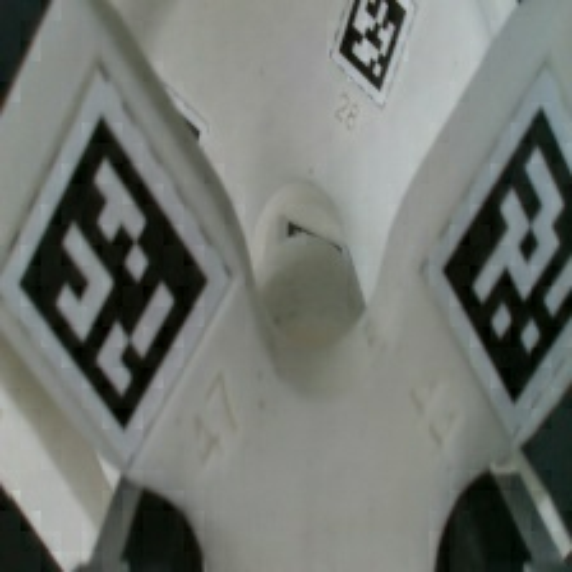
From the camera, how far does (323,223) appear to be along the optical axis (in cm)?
16.4

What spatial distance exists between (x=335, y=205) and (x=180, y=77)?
0.235 feet

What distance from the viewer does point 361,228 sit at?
17.3 centimetres

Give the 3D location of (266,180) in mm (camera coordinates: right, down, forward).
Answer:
(-10, -24, 171)

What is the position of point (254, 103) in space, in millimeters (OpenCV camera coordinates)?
(-15, -43, 173)

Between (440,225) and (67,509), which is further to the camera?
(67,509)

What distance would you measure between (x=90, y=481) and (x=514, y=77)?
0.607 ft

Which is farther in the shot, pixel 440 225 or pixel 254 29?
pixel 254 29

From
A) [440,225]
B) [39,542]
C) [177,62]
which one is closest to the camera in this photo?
[440,225]

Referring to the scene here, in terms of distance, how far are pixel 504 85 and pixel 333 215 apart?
10.9cm

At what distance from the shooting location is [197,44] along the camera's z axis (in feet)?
0.554

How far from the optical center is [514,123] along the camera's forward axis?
6.1cm

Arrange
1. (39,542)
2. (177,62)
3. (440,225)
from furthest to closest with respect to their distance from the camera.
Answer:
(39,542) → (177,62) → (440,225)

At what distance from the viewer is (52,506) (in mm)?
173

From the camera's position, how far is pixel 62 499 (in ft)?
0.567

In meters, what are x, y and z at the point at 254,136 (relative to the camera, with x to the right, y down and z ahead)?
(-0.015, -0.035, 0.173)

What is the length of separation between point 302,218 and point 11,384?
4.98 inches

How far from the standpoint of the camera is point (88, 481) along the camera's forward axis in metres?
0.180

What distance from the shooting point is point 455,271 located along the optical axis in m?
0.064

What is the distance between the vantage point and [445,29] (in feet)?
0.549
